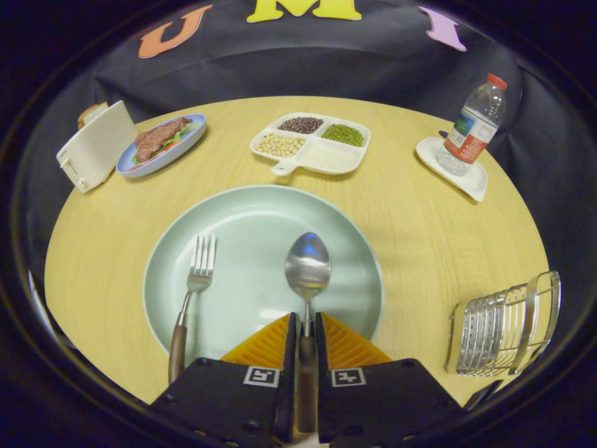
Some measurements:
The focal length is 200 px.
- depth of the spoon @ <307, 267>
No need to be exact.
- About 15 centimeters
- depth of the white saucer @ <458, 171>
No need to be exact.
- About 23 centimeters
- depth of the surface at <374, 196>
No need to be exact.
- About 22 centimeters
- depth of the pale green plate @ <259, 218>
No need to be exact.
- About 19 centimeters
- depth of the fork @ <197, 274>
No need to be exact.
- About 16 centimeters
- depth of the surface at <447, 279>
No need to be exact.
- About 15 centimeters
